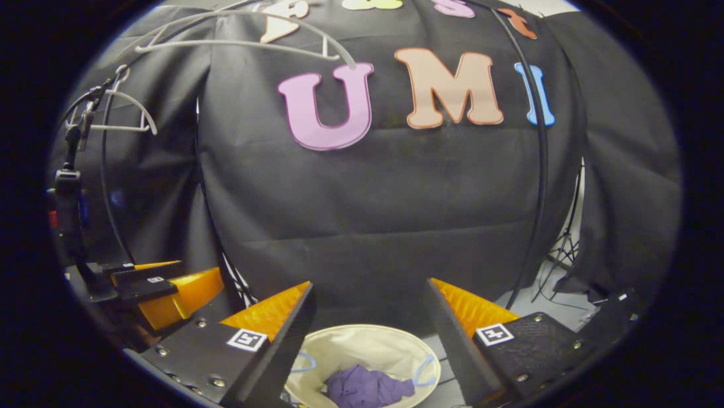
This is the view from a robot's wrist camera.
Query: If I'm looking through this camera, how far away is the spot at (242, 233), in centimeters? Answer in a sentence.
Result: The camera sees the spot at (242, 233) at a depth of 66.0 cm.
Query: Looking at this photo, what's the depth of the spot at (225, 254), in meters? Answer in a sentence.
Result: Seen from the camera, the spot at (225, 254) lies at a depth of 0.693 m.
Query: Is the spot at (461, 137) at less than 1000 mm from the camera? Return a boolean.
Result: true
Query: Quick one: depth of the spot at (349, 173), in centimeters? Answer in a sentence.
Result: The camera is separated from the spot at (349, 173) by 64.6 cm.
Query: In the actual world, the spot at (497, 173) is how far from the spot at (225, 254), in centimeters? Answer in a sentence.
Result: Measured in 3D, the distance from the spot at (497, 173) to the spot at (225, 254) is 105.0 cm.
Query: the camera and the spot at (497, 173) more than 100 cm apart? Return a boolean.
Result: false
